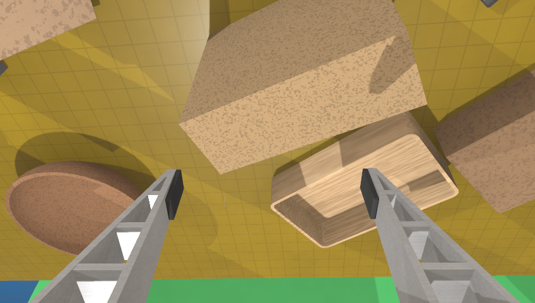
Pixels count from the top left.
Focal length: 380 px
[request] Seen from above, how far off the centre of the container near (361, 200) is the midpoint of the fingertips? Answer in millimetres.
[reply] Around 152mm.
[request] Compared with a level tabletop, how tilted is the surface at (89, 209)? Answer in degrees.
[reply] Around 0 deg.
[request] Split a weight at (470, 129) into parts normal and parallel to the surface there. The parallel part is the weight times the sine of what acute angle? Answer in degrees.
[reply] Around 90 deg.
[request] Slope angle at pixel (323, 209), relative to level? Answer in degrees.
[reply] Around 0 deg.
